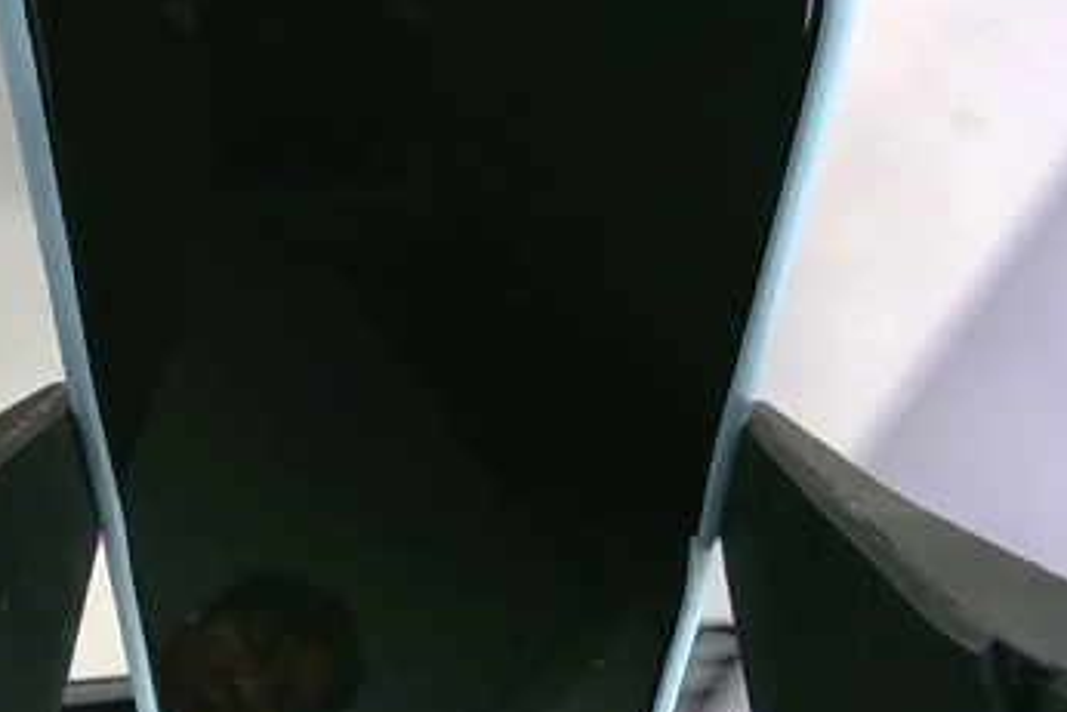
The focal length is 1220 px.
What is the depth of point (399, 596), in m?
0.148
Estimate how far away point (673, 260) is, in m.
0.121
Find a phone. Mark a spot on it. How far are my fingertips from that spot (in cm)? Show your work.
Where the fingertips would meet: at (409, 418), depth ≈ 14.9 cm
Phone: at (414, 297), depth ≈ 12.3 cm
Ahead = object depth − fingertip depth = 12.3 − 14.9 = -2.6 cm
Right of the fingertips ≈ 0.1 cm
Down from the fingertips ≈ -1.5 cm
Distance = √(ahead² + right² + down²) = √((-2.6)² + 0.1² + (-1.5)²) = 3.0 cm
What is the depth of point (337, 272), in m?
0.121
